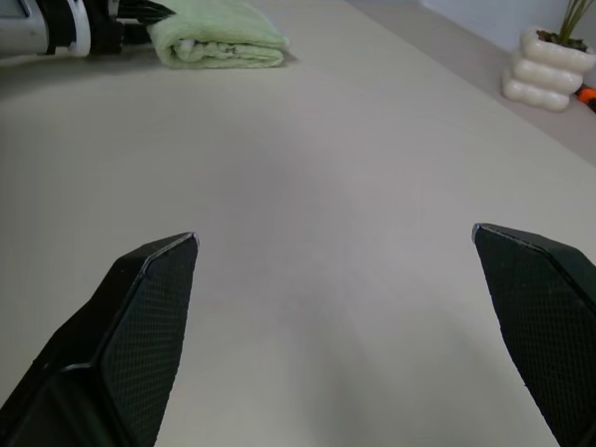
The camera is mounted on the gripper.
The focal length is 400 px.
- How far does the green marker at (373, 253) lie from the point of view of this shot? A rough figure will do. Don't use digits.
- not found
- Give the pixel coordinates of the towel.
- (221, 28)
